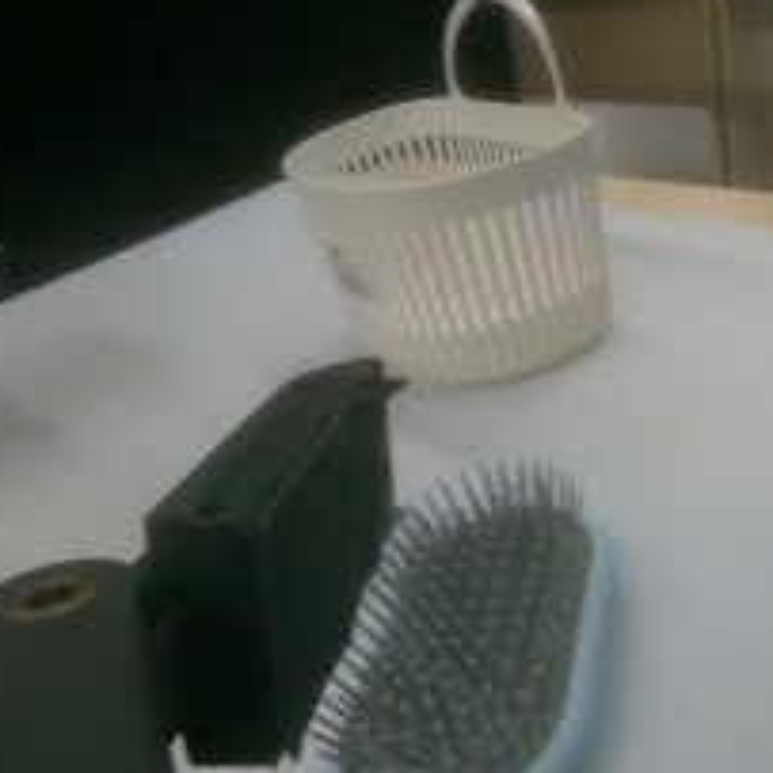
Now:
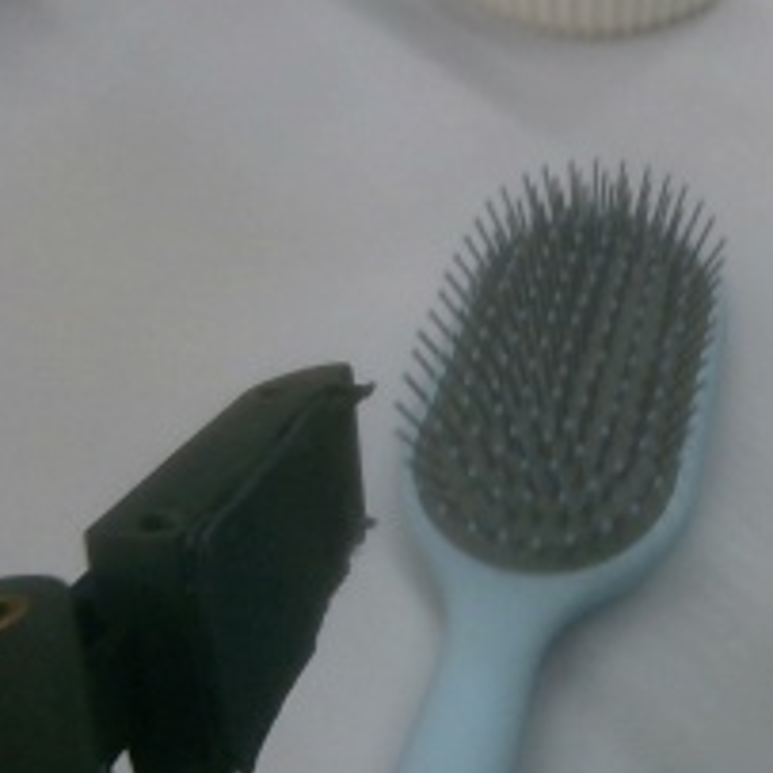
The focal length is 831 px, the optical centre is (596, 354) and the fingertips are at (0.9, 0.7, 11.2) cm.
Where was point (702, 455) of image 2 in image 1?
[600, 678]
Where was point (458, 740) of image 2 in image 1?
out of view
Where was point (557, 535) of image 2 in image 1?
out of view
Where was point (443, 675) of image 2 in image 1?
out of view
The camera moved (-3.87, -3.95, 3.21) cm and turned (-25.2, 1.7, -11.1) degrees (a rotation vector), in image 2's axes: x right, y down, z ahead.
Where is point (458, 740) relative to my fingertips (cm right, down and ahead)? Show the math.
Match in image 1: out of view, so can't triangulate
Estimated depth ~ 16.2 cm
Right of the camera = (x - centre x) * depth / focal length = (458 - 596) * 16.2 / 831 = -2.7 cm
Down from the camera = (y - centre y) * depth / focal length = (740 - 354) * 16.2 / 831 = 7.5 cm
From the fingertips = (right, down, depth) - fingertips = (-2.7, 7.5, 16.2) - (0.9, 0.7, 11.2) = (-3.6, 6.8, 5.0) cm
Between the fingers? no
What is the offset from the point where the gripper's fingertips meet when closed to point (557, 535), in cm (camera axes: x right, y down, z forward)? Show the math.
Match in image 1: out of view, so can't triangulate
Estimated depth ~ 18.2 cm
Right of the camera = (x - centre x) * depth / focal length = (557 - 596) * 18.2 / 831 = -0.9 cm
Down from the camera = (y - centre y) * depth / focal length = (535 - 354) * 18.2 / 831 = 4.0 cm
From the fingertips = (right, down, depth) - fingertips = (-0.9, 4.0, 18.2) - (0.9, 0.7, 11.2) = (-1.8, 3.3, 7.0) cm
Between the fingers? no
